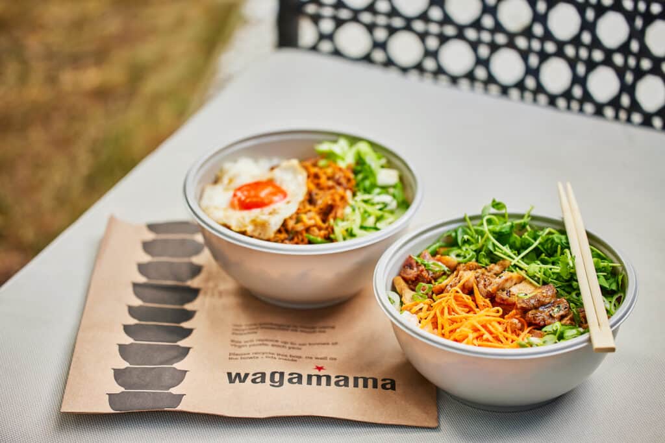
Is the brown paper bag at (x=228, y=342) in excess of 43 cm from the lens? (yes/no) yes
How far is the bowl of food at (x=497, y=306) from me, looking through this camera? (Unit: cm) 69.2
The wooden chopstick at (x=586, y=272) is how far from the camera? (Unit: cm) 68.1
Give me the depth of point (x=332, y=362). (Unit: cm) 73.6
